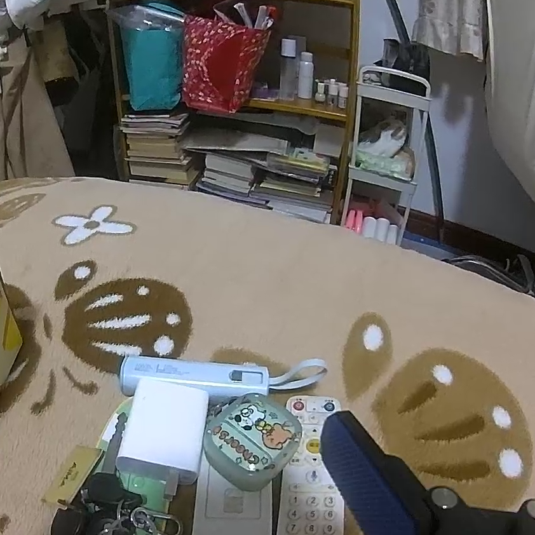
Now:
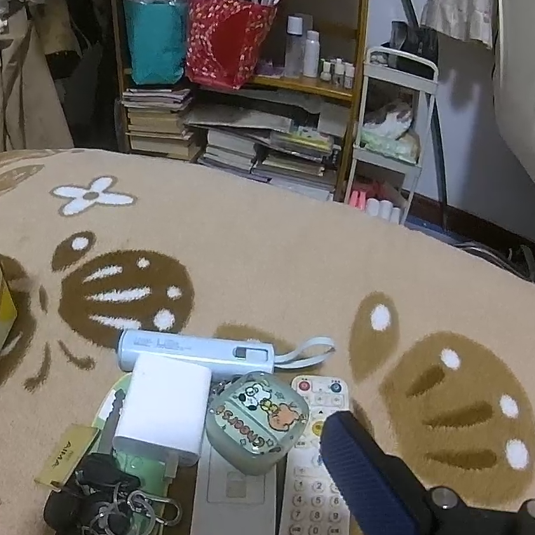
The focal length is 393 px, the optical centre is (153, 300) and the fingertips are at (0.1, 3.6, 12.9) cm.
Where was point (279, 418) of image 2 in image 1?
[273, 437]
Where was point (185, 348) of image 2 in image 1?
[184, 372]
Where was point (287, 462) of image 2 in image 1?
[282, 479]
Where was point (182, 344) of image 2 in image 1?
[180, 369]
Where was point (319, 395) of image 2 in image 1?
[312, 414]
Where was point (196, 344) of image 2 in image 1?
[193, 368]
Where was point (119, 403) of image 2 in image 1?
[121, 426]
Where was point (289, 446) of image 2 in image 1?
[283, 463]
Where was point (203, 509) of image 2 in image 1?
[202, 525]
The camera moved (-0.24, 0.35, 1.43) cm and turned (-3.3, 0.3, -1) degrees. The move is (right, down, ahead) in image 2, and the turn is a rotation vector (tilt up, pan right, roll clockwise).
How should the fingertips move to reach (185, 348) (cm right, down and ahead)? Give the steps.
In image 1: (184, 372)
Lens distortion: small
Without the rotation = (184, 372) rotated by (3.3, -0.3, 1) degrees = (181, 349)
Disparity in x = 181 − 185 = -4 px, too small to triangulate
Depth by eye ≈ 26.7 cm
Right of the camera = (x − centre x) × depth ÷ focal length = (185 − 153) × 26.7 ÷ 393 = 2.2 cm
Down from the camera = (y − centre y) × depth ÷ focal length = (348 − 300) × 26.7 ÷ 393 = 3.3 cm
From the fingertips = (right, down, depth) − fingertips = (2.2, 3.3, 26.7) − (0.1, 3.6, 12.9) = (2.1, -0.3, 13.8) cm
Would the fingertips close on that exact spot? no
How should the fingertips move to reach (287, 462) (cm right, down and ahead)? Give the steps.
In image 1: (282, 479)
Lens distortion: significant, but it mostly cancels in the depth
Without the rotation = (282, 479) rotated by (3.3, -0.3, 1) degrees = (274, 454)
Disparity in x = 274 − 287 = -13 px
Pixels from centre = 274 − 153 = 121 px
Depth = (focal length × move right − pixels from centre × move ahead) ÷ disparity = (393 × (-0.24) − 121 × 1.43) ÷ (-13) = (-94.32 − 173.03) ÷ (-13) = -267.35 ÷ (-13) = 20.6 cm
Right of the camera ≈ 7.8 cm
Down from the camera ≈ 9.4 cm
From the fingertips = (right, down, depth) − fingertips = (7.8, 9.4, 20.6) − (0.1, 3.6, 12.9) = (7.7, 5.8, 7.7) cm
Would the fingertips close on that exact spot? no
